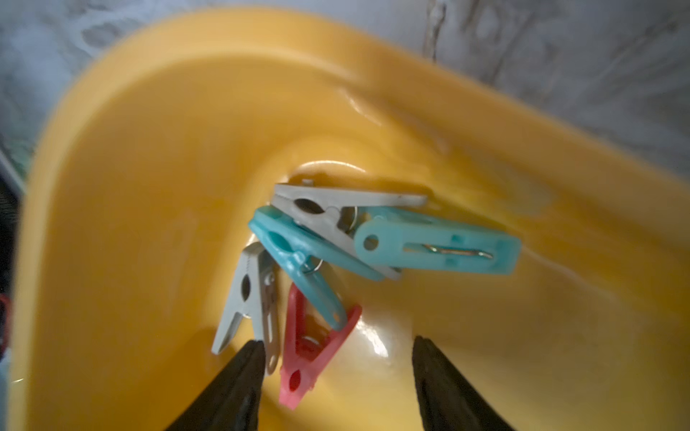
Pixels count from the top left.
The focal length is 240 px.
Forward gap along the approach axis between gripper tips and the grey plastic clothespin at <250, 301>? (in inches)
Close to 0.5 in.
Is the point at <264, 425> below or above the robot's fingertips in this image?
The point at <264, 425> appears below the robot's fingertips in the image.
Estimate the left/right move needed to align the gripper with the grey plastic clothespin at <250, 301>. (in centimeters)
Estimate: 3.8 cm left.
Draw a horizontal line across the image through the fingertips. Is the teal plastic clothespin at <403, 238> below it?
No.
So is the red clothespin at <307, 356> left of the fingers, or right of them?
left
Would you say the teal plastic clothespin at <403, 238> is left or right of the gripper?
Should be right.
